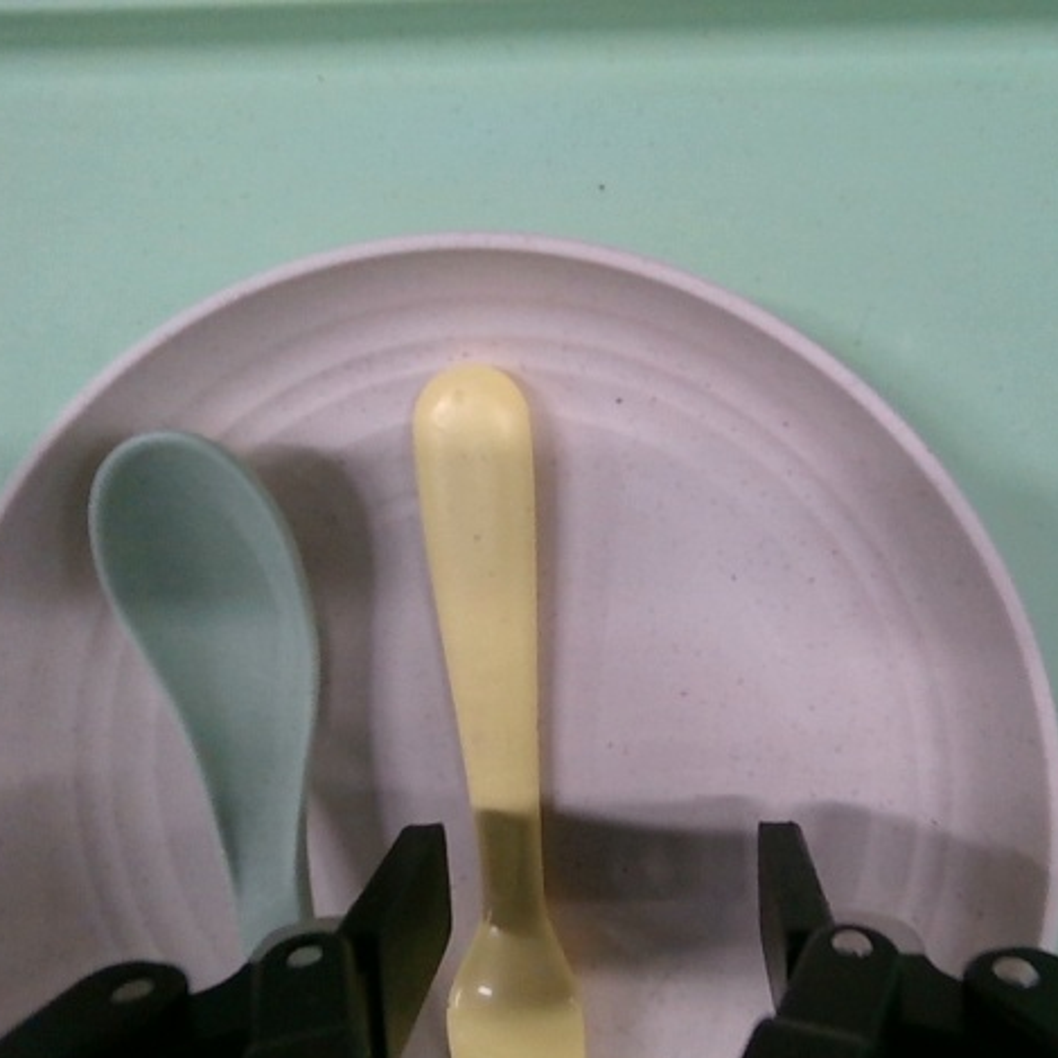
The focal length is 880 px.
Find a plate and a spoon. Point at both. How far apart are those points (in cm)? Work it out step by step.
Plate: at (786, 632), depth: about 16.4 cm
Spoon: at (195, 558), depth: about 15.2 cm
Offset in the image plane: about 10.6 cm
Depth offset = 16.4 - 15.2 = 1.2 cm
Straight-line distance = sqrt(offset in the image plane^2 + depth offset^2) = sqrt(10.6^2 + 1.2^2) = 10.7 cm
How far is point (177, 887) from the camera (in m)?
0.169
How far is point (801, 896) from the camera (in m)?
0.130
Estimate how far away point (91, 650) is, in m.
0.161
